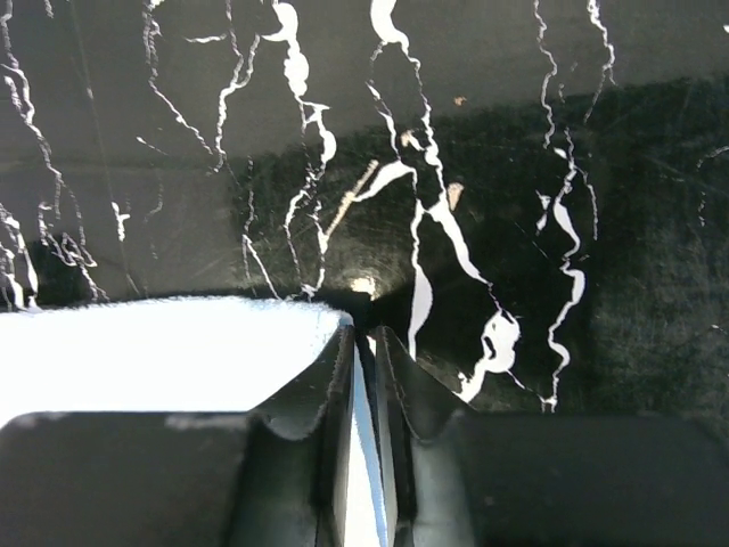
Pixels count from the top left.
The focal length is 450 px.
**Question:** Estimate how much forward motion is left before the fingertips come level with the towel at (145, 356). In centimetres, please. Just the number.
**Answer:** 1.8

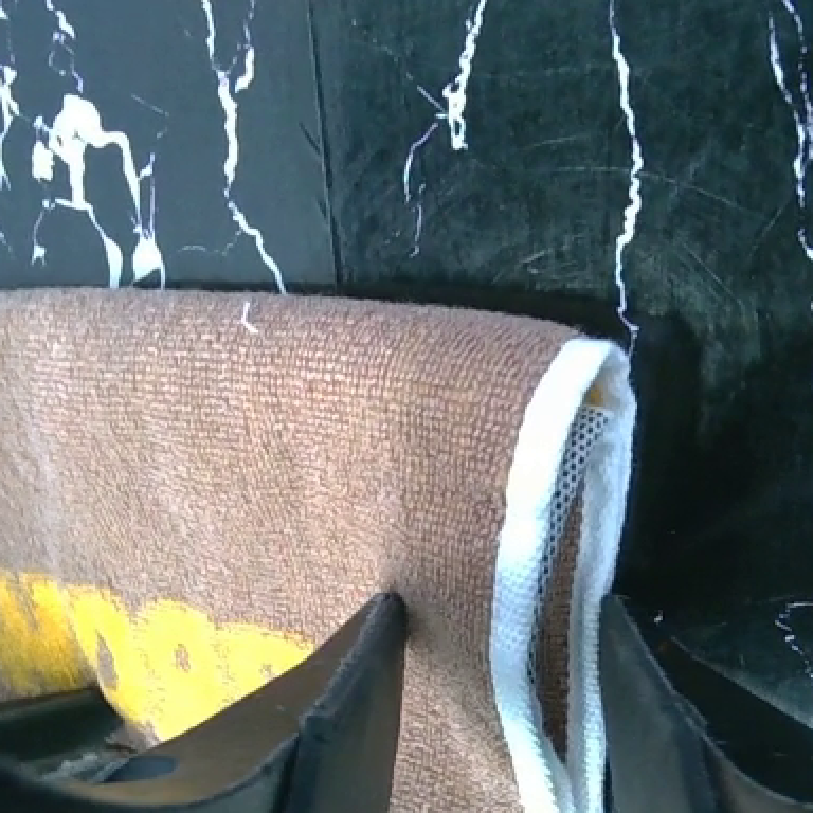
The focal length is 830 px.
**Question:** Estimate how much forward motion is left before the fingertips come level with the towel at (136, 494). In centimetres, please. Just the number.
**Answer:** 2.9

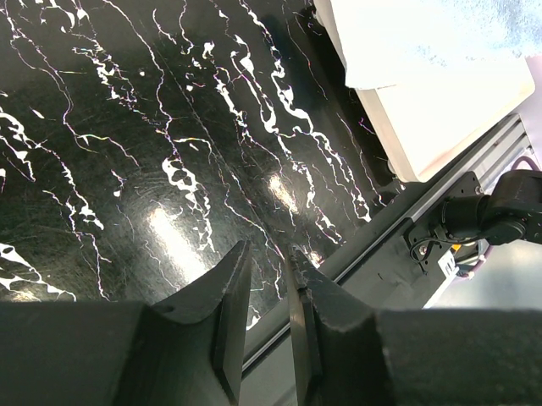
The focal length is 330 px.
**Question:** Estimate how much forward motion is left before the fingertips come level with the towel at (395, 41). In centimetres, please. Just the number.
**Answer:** 30.4

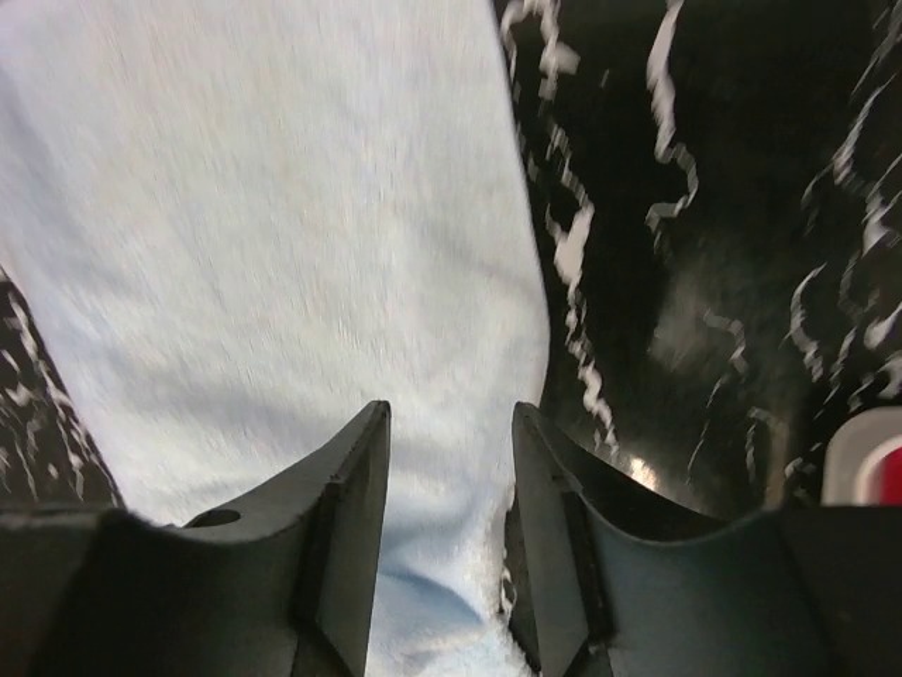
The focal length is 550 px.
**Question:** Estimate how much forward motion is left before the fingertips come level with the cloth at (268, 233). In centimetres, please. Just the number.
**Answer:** 11.7

